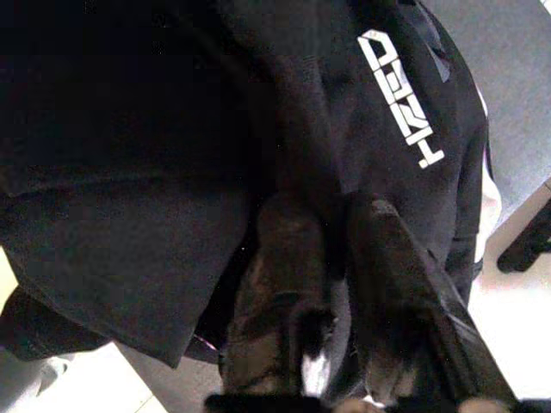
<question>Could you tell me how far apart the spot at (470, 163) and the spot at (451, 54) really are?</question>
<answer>7.5 cm</answer>
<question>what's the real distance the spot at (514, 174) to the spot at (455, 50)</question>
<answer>13.9 cm</answer>
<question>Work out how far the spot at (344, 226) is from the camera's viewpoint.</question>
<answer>8.1 cm</answer>
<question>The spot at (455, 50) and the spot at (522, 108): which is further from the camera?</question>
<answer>the spot at (522, 108)</answer>
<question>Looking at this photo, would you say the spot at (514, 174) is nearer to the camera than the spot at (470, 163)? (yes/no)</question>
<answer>no</answer>
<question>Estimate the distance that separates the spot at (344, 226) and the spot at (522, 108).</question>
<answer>30.9 cm</answer>
